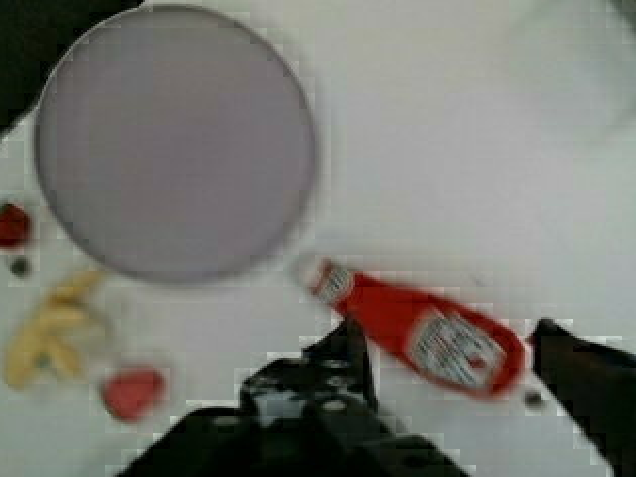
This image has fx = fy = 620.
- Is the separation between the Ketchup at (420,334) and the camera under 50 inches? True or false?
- True
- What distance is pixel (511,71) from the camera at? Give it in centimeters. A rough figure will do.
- 56 centimeters
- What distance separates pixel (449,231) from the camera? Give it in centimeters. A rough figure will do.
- 56 centimeters
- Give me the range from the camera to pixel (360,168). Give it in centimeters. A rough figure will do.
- 56 centimeters
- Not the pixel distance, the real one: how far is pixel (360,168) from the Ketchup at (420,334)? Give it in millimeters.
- 156 millimeters
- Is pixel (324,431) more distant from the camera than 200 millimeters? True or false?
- False
